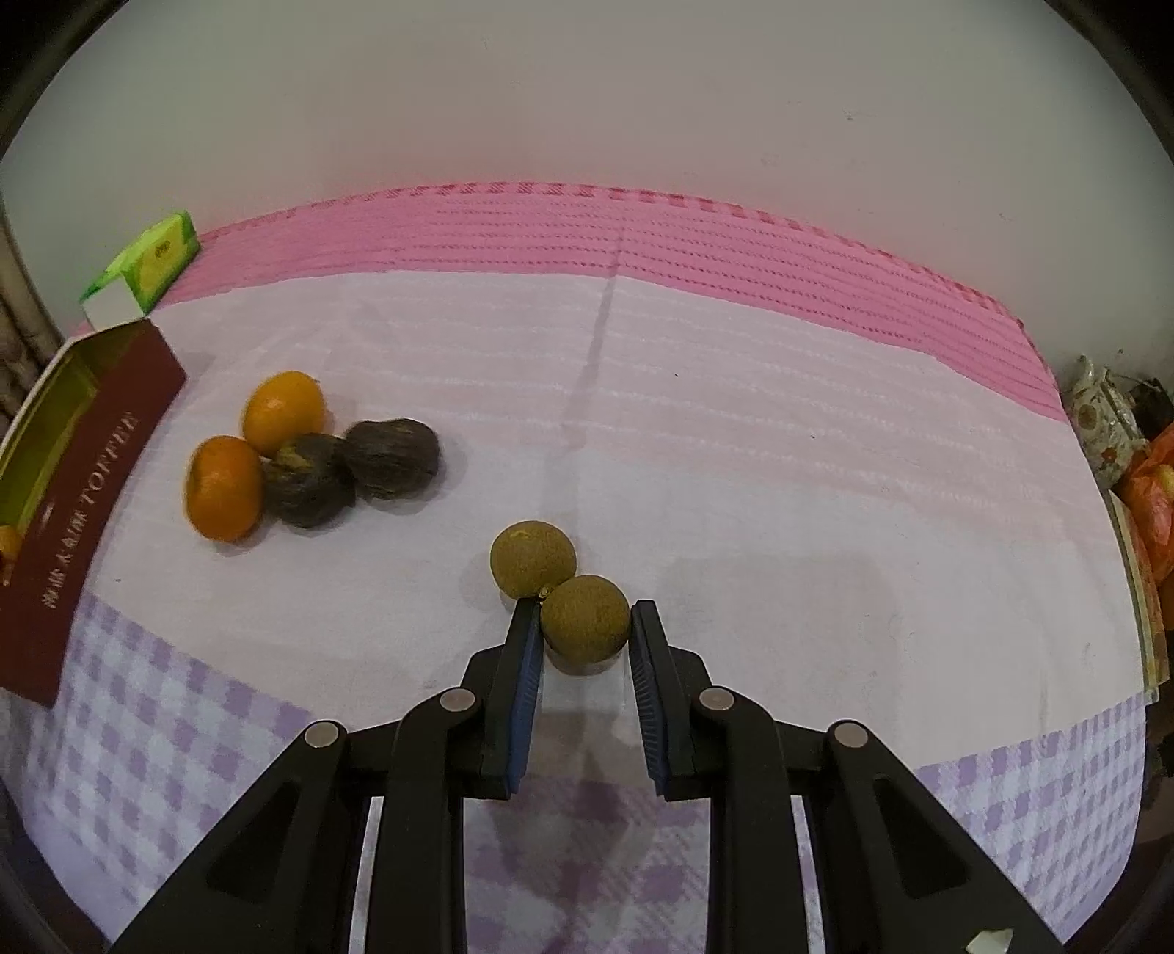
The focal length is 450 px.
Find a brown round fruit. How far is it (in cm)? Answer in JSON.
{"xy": [532, 555], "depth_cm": 12.1}
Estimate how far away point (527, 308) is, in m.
0.23
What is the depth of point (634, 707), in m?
0.13
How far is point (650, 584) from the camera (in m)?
0.15
